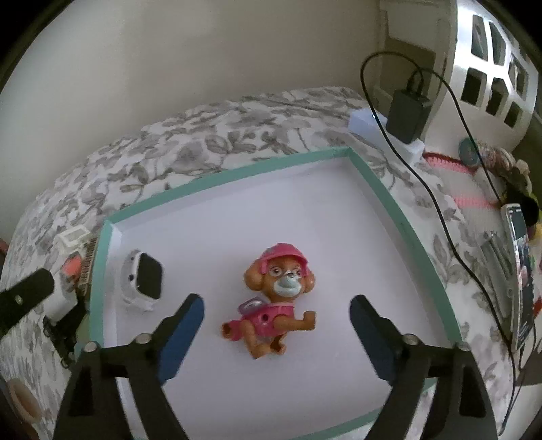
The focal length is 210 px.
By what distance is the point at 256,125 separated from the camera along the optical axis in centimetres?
29.1

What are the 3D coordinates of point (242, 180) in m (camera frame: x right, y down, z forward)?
(-0.033, -0.059, 0.206)

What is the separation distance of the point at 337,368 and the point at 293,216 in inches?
5.33

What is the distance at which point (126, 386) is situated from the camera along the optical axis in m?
0.12

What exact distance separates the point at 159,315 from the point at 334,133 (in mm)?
310

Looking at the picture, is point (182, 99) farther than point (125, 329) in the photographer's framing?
Yes

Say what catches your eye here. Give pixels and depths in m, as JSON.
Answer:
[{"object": "shallow white tray", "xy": [400, 217], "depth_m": 0.158}, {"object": "toy pup", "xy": [276, 301], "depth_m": 0.129}, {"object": "white watch", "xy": [144, 283], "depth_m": 0.144}]

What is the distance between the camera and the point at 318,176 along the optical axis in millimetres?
217

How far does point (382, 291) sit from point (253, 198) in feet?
0.49

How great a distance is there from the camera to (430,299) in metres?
0.13

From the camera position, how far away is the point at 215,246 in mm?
183

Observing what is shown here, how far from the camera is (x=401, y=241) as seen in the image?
162 millimetres

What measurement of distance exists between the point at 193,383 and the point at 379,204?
0.23 m

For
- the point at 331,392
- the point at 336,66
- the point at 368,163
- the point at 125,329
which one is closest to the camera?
the point at 331,392

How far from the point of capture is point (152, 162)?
26.3 cm

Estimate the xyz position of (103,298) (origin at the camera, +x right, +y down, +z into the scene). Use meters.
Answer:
(-0.171, 0.060, 0.150)

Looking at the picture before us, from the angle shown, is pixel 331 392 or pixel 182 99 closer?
pixel 331 392

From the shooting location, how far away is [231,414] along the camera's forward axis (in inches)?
4.35
